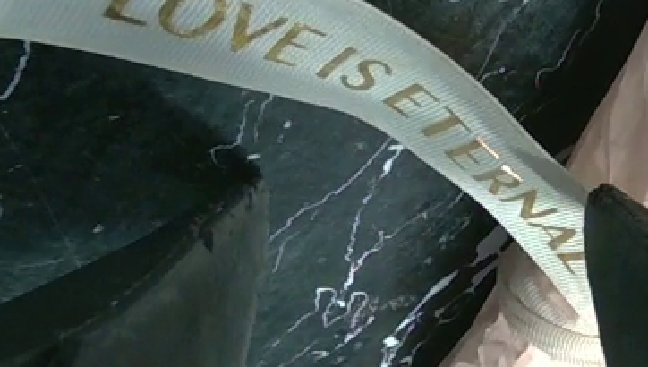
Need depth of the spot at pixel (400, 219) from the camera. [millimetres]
Depth: 185 millimetres.

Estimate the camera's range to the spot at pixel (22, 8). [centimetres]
10.3 centimetres, roughly.

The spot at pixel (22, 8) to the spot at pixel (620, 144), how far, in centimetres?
I get 11.2 centimetres.

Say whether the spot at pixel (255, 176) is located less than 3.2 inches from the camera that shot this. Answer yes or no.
no

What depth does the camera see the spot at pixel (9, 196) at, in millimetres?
Maybe 130 millimetres.

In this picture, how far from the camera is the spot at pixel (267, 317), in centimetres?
About 19.6 centimetres from the camera.

